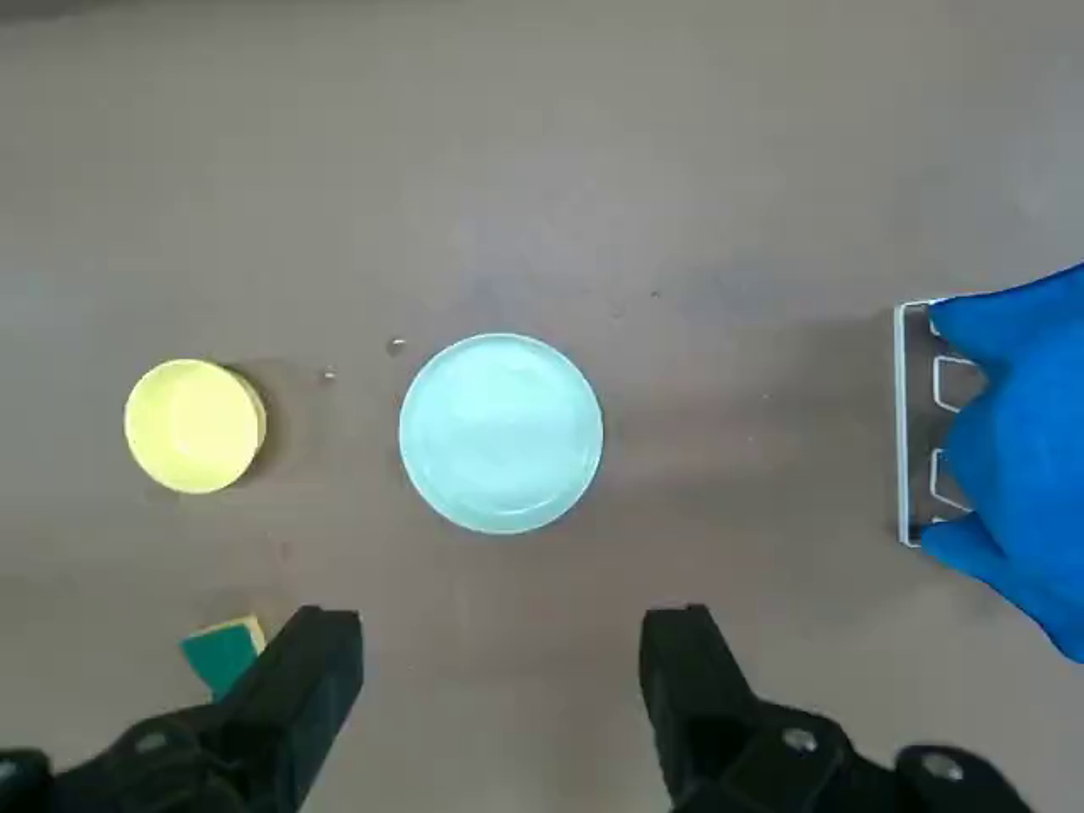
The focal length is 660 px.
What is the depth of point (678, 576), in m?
0.628
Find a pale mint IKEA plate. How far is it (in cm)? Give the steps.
Location: (502, 415)
Opposite edges: (400, 433), (602, 433)
Apparent size = 602 - 400 = 202 px
Physical size ≈ 18.3 cm
Distance = focal length · physical size / apparent size = 660 · 18.3 / 202 = 59.8 cm
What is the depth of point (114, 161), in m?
0.584
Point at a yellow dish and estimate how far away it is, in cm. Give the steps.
Location: (193, 415)
Opposite edges: (162, 484), (221, 368)
Apparent size = √((221 - 162)² + (484 - 368)²) = 130 px
Physical size ≈ 11.6 cm
Distance = focal length · physical size / apparent size = 660 · 11.6 / 130 = 58.9 cm
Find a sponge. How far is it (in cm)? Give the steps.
Location: (221, 651)
Opposite edges: (195, 673), (261, 628)
Apparent size = √((261 - 195)² + (673 - 628)²) = 80 px
Physical size ≈ 7.4 cm
Distance = focal length · physical size / apparent size = 660 · 7.4 / 80 = 61.0 cm
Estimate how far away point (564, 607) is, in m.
0.635
